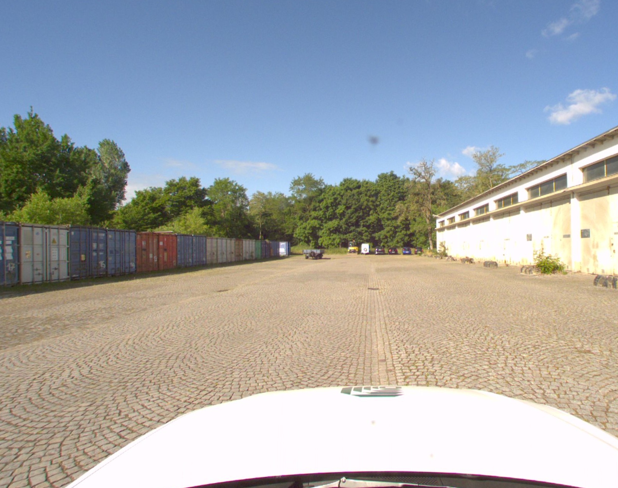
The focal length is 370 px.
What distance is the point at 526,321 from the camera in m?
6.49

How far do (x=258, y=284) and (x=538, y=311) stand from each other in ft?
40.3

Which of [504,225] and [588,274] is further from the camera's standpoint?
[504,225]

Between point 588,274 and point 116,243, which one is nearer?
point 588,274

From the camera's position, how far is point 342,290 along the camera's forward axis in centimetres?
1397

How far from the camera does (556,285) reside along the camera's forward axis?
1140 cm

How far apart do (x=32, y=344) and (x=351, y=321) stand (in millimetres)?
5648

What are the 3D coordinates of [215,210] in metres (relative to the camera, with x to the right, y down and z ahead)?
(-18.23, -6.80, 79.57)

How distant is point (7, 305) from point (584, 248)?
21.2 m

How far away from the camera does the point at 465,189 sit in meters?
69.2

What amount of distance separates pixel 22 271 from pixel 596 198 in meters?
24.0

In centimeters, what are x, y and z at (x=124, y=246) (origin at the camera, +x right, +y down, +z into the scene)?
(-1031, 17, 2329)

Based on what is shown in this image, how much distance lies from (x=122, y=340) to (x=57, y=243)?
1426 centimetres

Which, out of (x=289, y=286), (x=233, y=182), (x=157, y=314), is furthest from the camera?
(x=233, y=182)

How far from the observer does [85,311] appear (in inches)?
423

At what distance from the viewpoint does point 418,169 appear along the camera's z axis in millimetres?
52700

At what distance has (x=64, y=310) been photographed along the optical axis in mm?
10978

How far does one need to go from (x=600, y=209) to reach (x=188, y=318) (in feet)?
52.8

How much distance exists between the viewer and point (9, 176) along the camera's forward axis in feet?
136

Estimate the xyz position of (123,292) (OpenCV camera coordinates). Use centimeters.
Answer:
(-673, 179, 1512)

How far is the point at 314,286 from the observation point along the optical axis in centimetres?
1538

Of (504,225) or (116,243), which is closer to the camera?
(116,243)

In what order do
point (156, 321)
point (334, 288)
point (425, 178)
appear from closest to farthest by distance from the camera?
point (156, 321)
point (334, 288)
point (425, 178)
